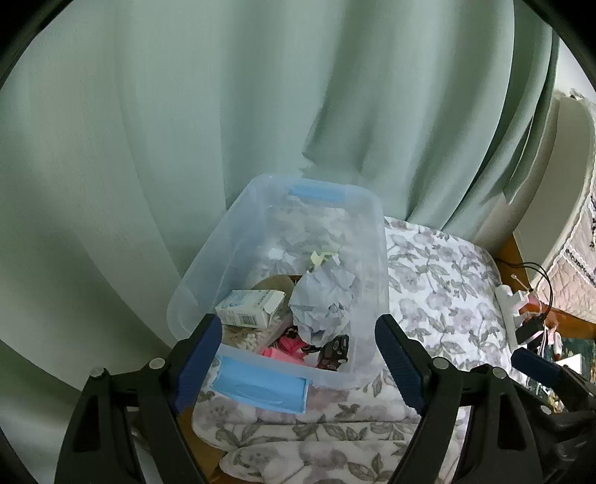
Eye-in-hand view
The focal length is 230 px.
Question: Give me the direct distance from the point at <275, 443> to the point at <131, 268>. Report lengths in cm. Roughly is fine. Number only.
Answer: 26

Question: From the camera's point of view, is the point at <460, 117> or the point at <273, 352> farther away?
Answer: point at <460, 117>

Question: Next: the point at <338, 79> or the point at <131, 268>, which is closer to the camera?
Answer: point at <131, 268>

